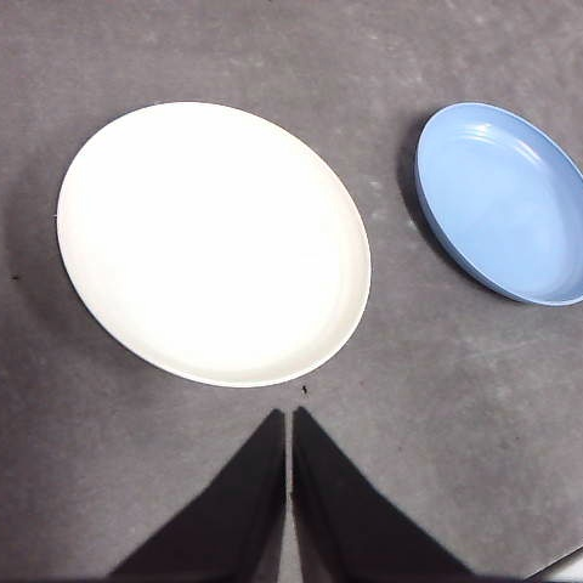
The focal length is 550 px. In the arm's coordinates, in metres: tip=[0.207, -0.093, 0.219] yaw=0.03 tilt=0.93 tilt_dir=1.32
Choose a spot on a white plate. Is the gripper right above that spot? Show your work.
White plate: at (211, 242)
Where the gripper would land: (159, 535)
Gap right in the image ≈ 0.012 m
Gap up in the image ≈ 0.182 m
Image right, in the arm's axes = (cos(yaw), sin(yaw)) = (cos(0.03), sin(0.03)) = (1.000, 0.030)
Image up, in the arm's axes = (-sin(yaw), cos(yaw)) = (-0.030, 1.000)
Move = gap right * image right + gap up * image up = 0.012 * (1.000, 0.030) + 0.182 * (-0.030, 1.000) = (0.007, 0.182) m
Target = tip + move = (0.207, -0.093) + (0.007, 0.182) = (0.214, 0.089) m
Length of the move = sqrt(0.007^2 + 0.182^2) = 0.182 m
Lined up (within 0.02 m)? 0.182 >= 0.02, so no
